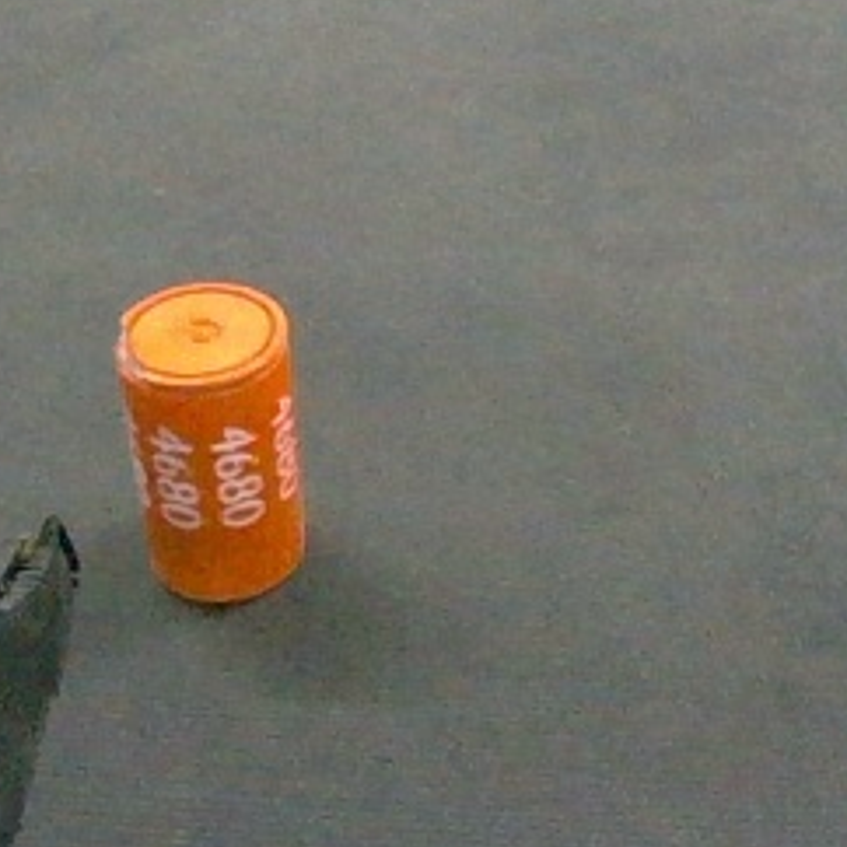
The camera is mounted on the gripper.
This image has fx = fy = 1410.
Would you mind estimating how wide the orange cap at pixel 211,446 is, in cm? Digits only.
4.4
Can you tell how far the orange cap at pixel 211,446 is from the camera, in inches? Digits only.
14.5
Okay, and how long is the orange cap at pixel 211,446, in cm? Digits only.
9.1
